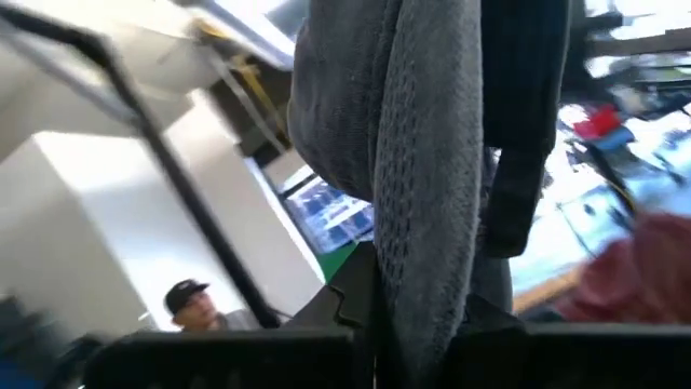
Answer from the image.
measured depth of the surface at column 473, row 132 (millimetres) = 69
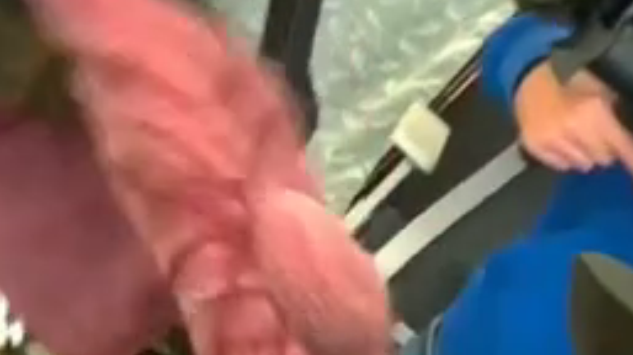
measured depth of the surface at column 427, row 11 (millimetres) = 2352
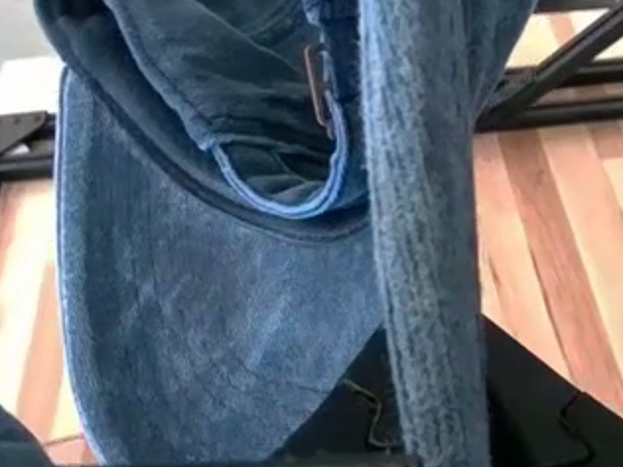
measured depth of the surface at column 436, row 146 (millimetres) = 64
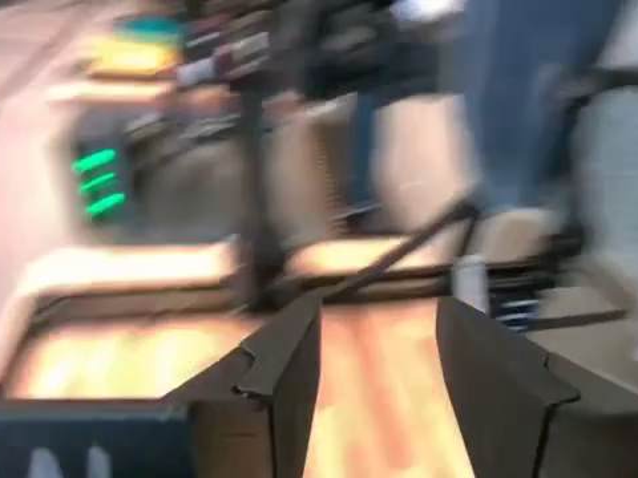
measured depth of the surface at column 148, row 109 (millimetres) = 1512
